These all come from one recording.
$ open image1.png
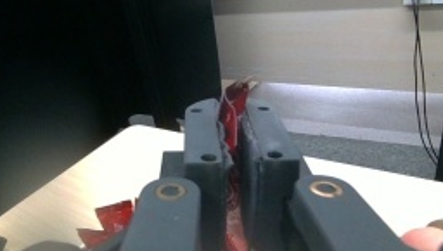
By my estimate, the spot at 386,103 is 195 cm from the camera.
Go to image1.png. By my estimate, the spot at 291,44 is 172 cm from the camera.
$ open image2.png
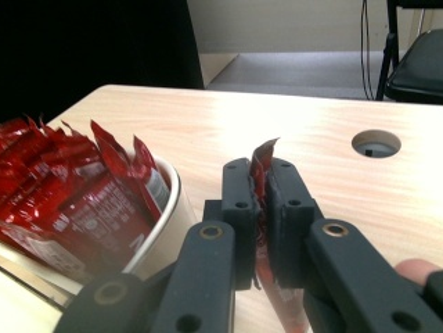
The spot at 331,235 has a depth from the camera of 7 cm.
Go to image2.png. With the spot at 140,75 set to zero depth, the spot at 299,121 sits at -100 cm.
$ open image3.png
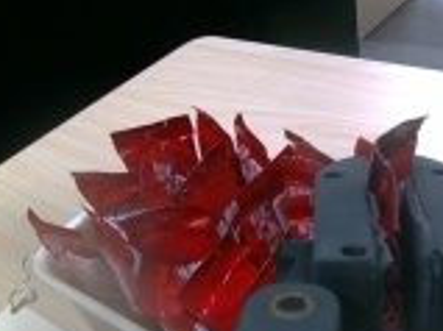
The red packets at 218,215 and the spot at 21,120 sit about 114 cm from each other.
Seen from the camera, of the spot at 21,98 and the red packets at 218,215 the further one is the spot at 21,98.
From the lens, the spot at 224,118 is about 54 cm away.
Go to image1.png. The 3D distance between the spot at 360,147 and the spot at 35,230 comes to 150 cm.
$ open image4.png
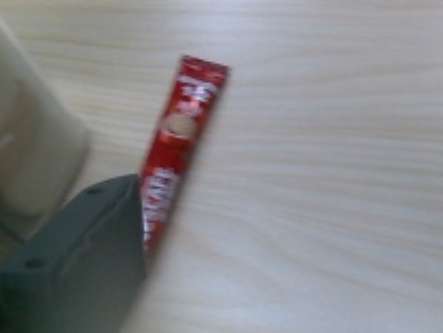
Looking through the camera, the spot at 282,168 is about 21 cm away.
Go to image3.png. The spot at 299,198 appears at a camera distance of 17 cm.
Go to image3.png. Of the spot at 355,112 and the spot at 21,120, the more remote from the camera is the spot at 21,120.
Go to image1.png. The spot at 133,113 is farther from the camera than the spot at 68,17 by 26 cm.
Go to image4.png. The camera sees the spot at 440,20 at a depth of 24 cm.
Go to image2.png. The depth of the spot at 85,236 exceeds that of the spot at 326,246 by 6 cm.
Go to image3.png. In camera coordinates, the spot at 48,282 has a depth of 20 cm.
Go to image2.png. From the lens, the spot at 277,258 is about 8 cm away.
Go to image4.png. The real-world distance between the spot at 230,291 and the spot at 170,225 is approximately 4 cm.
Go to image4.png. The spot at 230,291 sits 18 cm from the camera.
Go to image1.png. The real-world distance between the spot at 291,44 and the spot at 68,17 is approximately 96 cm.
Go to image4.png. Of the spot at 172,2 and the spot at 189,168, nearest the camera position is the spot at 189,168.
